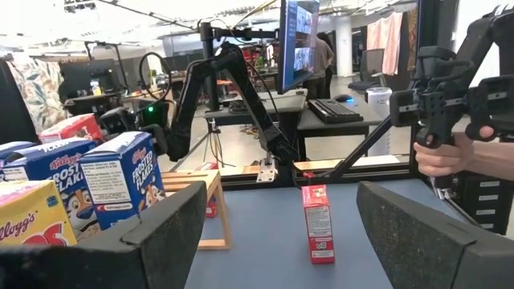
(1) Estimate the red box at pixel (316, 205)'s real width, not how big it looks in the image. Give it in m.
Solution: About 0.037 meters.
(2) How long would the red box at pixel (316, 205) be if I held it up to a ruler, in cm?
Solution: About 13.3 centimeters, I think.
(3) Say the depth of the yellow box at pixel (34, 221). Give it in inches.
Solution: About 6.8 inches.
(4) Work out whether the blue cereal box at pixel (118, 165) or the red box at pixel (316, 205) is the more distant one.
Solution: Probably the red box.
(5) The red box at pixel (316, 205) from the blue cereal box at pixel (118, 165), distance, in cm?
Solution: Straight line: 29.5 centimeters.
